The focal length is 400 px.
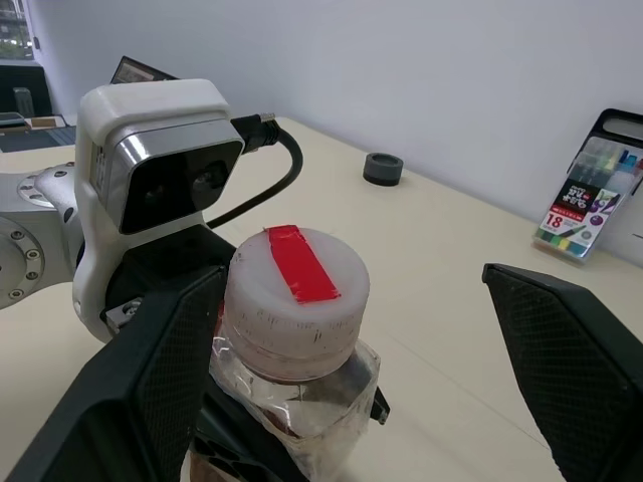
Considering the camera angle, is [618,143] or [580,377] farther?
[618,143]

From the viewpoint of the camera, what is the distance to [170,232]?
6.65 inches

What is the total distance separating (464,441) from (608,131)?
495 mm

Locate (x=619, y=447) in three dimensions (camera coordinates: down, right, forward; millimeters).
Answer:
(31, 47, 60)

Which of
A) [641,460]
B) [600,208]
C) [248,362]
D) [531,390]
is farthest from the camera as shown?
[600,208]

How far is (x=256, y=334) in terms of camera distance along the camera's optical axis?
0.100m

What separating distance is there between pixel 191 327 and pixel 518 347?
7.0 cm

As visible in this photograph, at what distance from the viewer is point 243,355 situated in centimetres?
10.6

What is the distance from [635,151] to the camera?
517mm

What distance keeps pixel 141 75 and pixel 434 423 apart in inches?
39.39

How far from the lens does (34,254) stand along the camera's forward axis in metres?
0.190

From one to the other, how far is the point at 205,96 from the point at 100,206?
53mm

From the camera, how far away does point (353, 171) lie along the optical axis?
710 millimetres

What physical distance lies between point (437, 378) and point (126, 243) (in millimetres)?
274

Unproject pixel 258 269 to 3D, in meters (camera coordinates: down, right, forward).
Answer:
(0.007, -0.015, 0.105)

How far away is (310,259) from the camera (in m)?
0.109

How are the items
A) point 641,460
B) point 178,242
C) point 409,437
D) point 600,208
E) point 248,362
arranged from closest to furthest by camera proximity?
point 641,460 → point 248,362 → point 178,242 → point 409,437 → point 600,208

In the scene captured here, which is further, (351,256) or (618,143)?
(618,143)

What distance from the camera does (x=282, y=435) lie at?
0.107m

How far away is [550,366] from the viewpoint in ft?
0.248

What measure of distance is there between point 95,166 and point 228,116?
4.7 cm

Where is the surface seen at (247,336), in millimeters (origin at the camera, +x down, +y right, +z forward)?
(24, -17, 102)

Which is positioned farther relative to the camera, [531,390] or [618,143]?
[618,143]
